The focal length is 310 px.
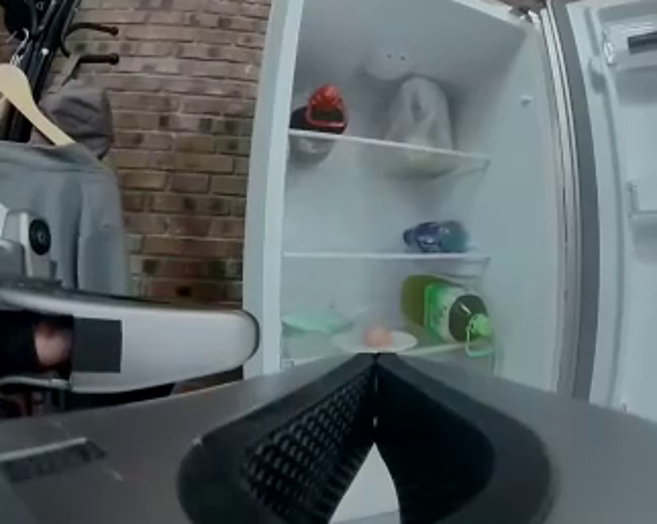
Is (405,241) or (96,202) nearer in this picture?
(96,202)

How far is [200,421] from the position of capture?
0.065m

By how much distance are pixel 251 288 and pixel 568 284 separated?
0.445 m

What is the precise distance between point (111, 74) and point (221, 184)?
1.732ft

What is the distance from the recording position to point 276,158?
334 millimetres

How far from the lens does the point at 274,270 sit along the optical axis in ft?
1.131

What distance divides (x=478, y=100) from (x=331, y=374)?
67.3 cm

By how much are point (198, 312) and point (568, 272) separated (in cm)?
48.9

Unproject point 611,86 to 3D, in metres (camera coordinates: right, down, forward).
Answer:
(0.392, -0.234, 0.277)

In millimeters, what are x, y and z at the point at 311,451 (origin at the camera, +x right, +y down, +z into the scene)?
(-5, 49, 76)

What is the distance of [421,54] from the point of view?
0.507 m

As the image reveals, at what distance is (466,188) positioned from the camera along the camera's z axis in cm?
63.0

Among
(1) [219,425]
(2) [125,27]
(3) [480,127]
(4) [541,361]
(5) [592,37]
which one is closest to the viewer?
(1) [219,425]

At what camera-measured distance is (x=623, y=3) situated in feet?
0.774

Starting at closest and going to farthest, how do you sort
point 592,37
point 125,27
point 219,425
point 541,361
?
point 219,425 → point 592,37 → point 541,361 → point 125,27

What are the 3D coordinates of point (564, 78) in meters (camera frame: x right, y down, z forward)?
(0.369, -0.282, 0.344)

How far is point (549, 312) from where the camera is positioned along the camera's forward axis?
16.80 inches

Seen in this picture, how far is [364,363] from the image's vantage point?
0.350ft

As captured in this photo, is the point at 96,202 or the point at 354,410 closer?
the point at 354,410

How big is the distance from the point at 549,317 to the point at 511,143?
32.2 centimetres

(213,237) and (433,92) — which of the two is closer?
(433,92)

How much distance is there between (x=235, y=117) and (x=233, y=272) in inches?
17.96

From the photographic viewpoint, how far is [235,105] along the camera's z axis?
84.9 centimetres
